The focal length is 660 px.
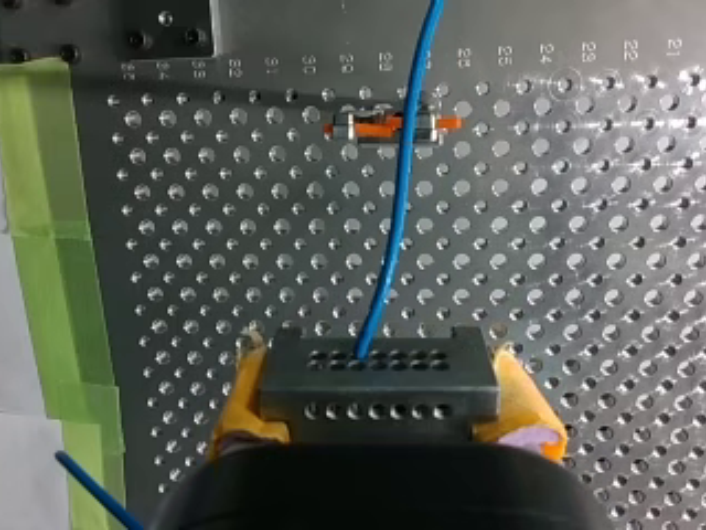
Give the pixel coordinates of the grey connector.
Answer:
[378,369]

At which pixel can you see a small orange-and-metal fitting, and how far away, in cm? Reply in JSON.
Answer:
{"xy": [389, 124], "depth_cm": 19.5}

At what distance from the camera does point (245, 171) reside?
1.209ft

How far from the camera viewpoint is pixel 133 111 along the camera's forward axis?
370mm

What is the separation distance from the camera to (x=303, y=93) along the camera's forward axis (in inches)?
13.92

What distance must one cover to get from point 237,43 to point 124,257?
0.14 metres

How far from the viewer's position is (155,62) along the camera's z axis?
0.36m

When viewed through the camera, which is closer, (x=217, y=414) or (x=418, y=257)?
(x=418, y=257)

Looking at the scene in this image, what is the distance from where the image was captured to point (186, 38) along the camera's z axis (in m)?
0.35

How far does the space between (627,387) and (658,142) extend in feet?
0.44

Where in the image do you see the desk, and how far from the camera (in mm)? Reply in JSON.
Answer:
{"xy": [612, 274], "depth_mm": 351}

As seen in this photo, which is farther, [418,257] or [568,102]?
[418,257]

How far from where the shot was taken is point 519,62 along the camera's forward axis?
0.33m

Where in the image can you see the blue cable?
[393,241]

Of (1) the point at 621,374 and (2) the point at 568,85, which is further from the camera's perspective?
(1) the point at 621,374

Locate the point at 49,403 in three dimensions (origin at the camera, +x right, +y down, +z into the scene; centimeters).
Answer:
(-19.3, 8.8, 42.6)

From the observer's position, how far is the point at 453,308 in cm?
36.9

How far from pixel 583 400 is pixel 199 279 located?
230 millimetres

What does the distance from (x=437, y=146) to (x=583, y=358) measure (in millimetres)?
142

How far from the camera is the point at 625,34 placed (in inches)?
12.70

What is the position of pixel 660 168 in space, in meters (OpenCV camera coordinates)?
(0.155, -0.048, 0.335)
